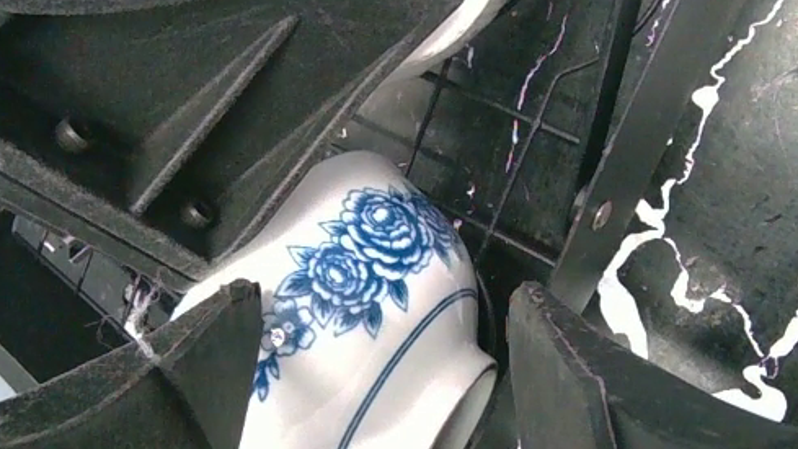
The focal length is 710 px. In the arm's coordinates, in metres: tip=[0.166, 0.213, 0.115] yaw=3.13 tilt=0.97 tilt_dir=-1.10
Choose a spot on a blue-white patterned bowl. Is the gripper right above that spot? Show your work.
Blue-white patterned bowl: pixel (374, 368)
Spot straight below the gripper: (389, 292)
Offset right in the image ~ 0.000 m
Offset up in the image ~ -0.015 m
Image right, in the arm's axes = (cos(yaw), sin(yaw)) = (cos(3.13), sin(3.13)) = (-1.000, 0.012)
Image up, in the arm's axes = (-sin(yaw), cos(yaw)) = (-0.012, -1.000)
Move = offset right * image right + offset up * image up = 0.000 * (-1.000, 0.012) + (-0.015) * (-0.012, -1.000) = (0.000, 0.015) m
Goal = tip + move = (0.166, 0.213) + (0.000, 0.015) = (0.166, 0.228) m
Distance to move = sqrt(0.000**2 + 0.015**2) = 0.015 m
Lined up (within 0.02 m)? 0.015 < 0.02, so yes
